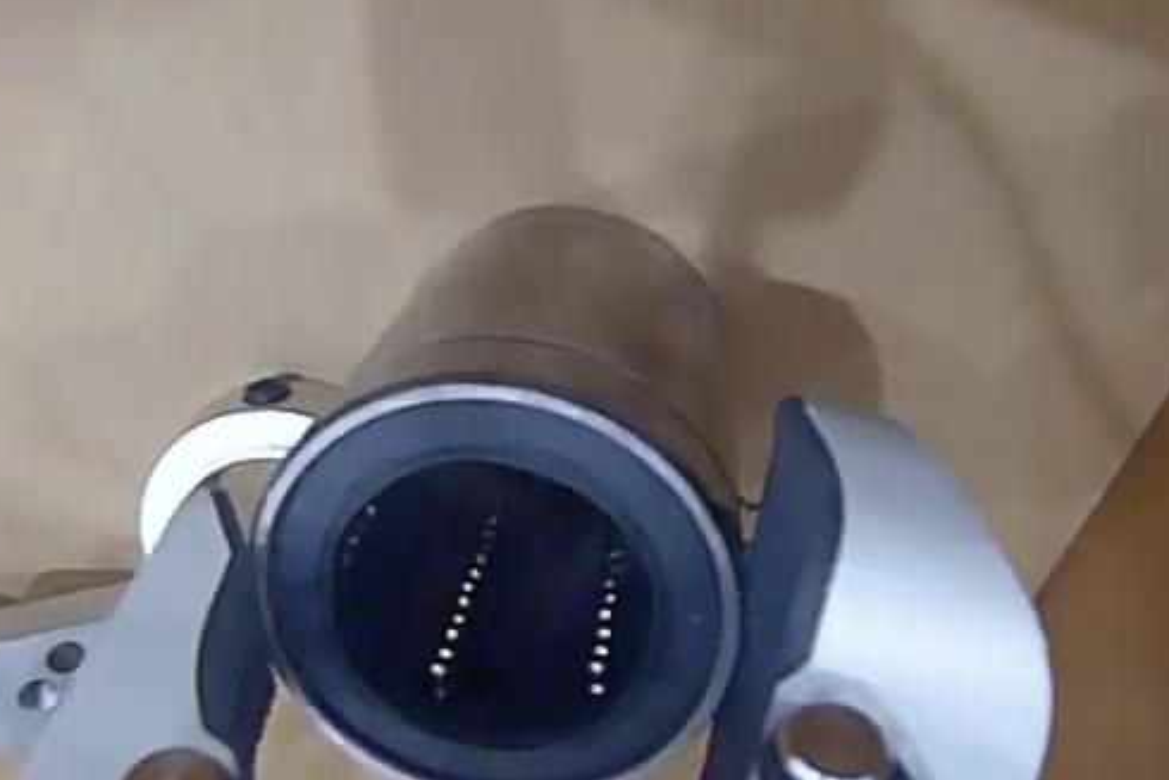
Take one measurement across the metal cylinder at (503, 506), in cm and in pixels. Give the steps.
Physical size ≈ 4.5 cm
Endpoints: (261, 506), (735, 506)
Size in pixels = 735 - 261 = 474 px
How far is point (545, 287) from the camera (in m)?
0.129
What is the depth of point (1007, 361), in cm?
17.4
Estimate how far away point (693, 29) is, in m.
0.157
